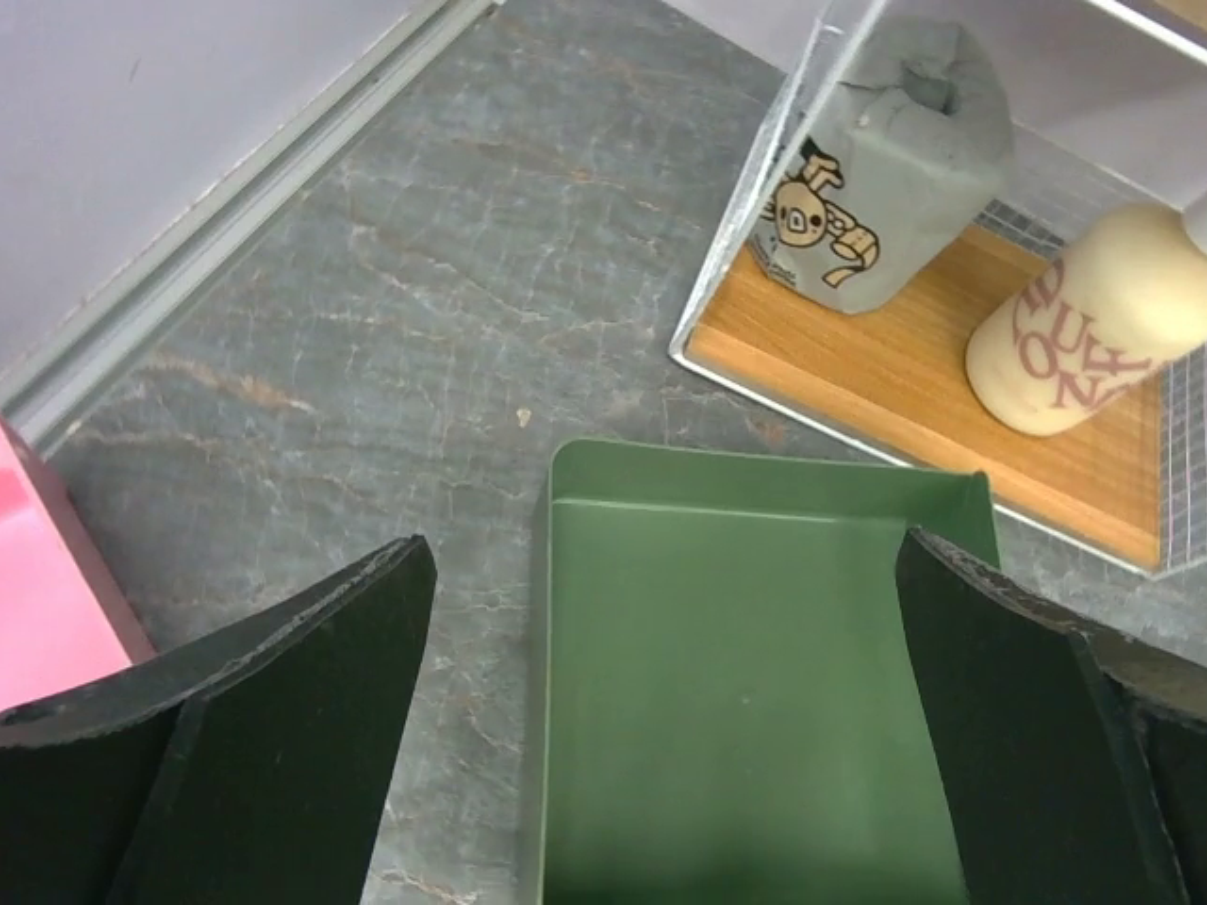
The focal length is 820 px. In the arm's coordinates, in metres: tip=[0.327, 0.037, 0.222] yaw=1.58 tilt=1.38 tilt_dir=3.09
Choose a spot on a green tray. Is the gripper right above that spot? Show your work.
Green tray: pixel (730, 783)
Spot straight below the gripper: (514, 737)
Gap right in the image ≈ 0.091 m
Gap up in the image ≈ -0.015 m
Image right, in the arm's axes = (cos(yaw), sin(yaw)) = (cos(1.58), sin(1.58)) = (-0.009, 1.000)
Image up, in the arm's axes = (-sin(yaw), cos(yaw)) = (-1.000, -0.009)
Move = gap right × image right + gap up × image up = 0.091 × (-0.009, 1.000) + (-0.015) × (-1.000, -0.009) = (0.014, 0.091) m
Goal = tip + move = (0.327, 0.037) + (0.014, 0.091) = (0.341, 0.128) m
Length of the move = √(0.014² + 0.091²) = 0.092 m
Lined up (within 0.02 m)? 0.092 ≥ 0.02, so no
